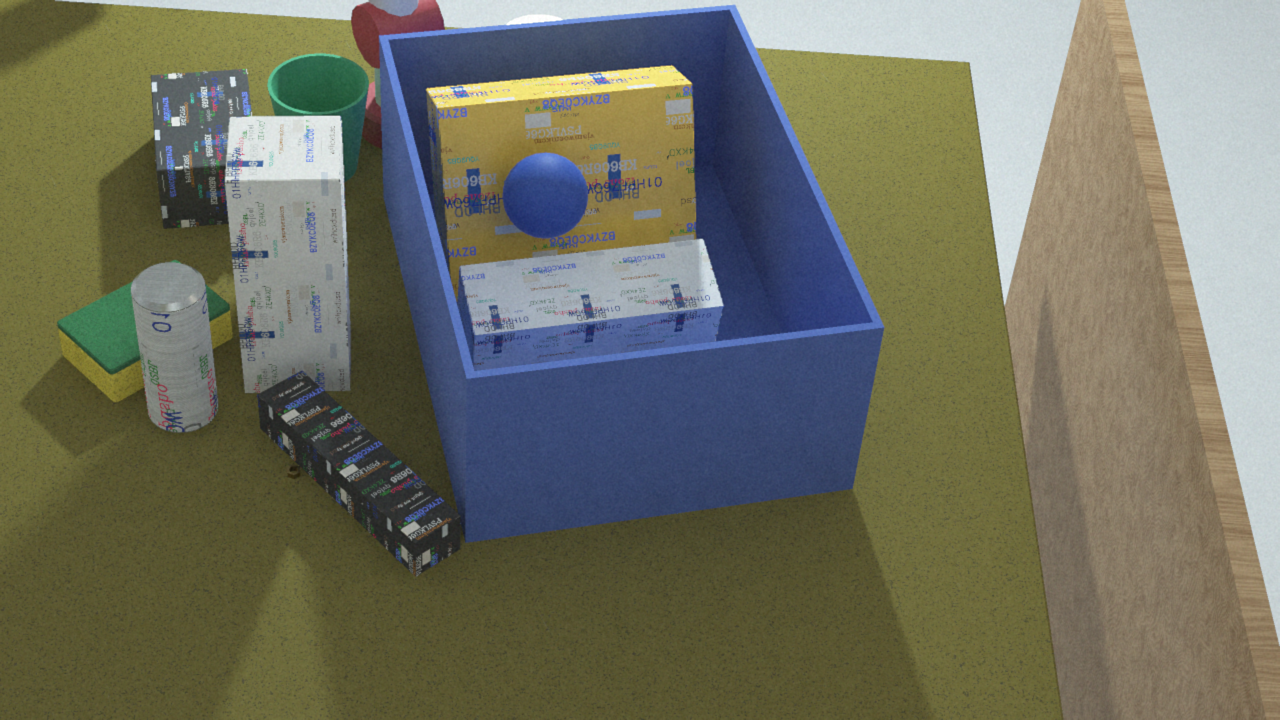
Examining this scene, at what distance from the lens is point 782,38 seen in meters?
3.264

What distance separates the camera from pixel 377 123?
6.080ft

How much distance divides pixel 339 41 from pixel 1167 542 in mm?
902

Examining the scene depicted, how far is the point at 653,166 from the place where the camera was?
5.575ft

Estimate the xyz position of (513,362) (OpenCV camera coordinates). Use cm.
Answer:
(-9.9, 0.2, 165.0)

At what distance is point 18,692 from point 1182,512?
834 millimetres

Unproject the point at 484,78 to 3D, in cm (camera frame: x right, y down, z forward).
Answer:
(-12.9, -23.4, 175.8)

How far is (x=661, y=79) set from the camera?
1.698 metres

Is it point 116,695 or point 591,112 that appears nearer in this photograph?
point 116,695

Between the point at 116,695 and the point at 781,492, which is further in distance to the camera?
the point at 781,492

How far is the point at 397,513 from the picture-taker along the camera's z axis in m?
1.520

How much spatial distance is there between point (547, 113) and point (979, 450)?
43.0 cm

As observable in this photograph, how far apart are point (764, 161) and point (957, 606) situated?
1.338ft

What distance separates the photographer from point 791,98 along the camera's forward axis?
1.968 meters

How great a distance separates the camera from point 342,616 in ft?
4.917

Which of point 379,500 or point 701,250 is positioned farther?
point 701,250

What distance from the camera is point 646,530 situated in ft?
5.166
